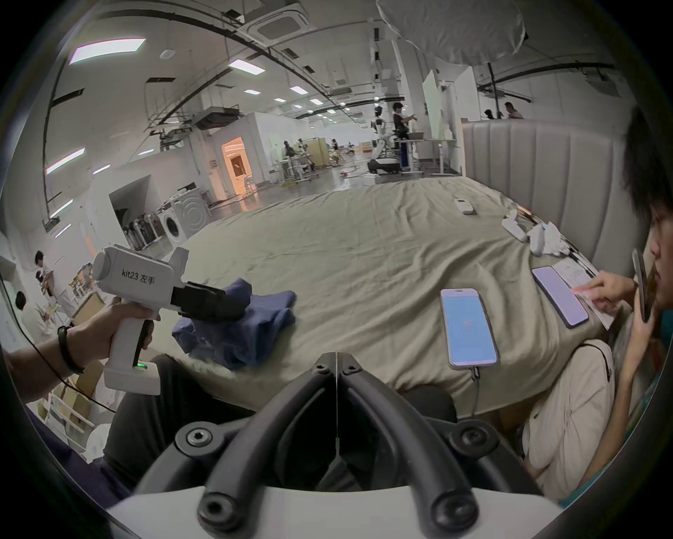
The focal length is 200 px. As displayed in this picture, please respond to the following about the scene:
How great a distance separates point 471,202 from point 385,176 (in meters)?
3.30

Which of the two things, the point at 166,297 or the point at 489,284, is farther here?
the point at 489,284

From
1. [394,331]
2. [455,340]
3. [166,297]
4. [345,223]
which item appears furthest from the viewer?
[345,223]

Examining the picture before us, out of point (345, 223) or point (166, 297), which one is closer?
point (166, 297)

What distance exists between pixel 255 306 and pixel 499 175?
1029 millimetres

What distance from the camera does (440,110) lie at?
2.53m

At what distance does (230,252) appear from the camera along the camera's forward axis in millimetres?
686

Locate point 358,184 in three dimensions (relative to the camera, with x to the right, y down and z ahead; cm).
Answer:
(41.0, -156.7, 345.3)

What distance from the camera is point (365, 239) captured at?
1.796ft

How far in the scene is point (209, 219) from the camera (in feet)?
8.65

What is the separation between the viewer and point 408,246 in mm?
471

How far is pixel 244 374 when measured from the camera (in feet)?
0.88

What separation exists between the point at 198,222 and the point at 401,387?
318.6 centimetres

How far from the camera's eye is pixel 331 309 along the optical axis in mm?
353

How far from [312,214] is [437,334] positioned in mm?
709

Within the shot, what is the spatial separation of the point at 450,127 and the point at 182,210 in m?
4.65

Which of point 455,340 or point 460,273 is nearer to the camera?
point 455,340

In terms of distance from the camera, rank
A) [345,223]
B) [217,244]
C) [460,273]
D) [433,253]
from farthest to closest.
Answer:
[217,244] > [345,223] > [433,253] > [460,273]

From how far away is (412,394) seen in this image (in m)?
0.20

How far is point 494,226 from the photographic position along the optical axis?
1.505 ft

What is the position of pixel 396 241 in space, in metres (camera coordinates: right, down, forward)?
(0.157, -0.075, 0.503)

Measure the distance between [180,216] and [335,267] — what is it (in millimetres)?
2819

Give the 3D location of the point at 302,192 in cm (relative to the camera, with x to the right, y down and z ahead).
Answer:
(-71.0, -161.9, 394.3)
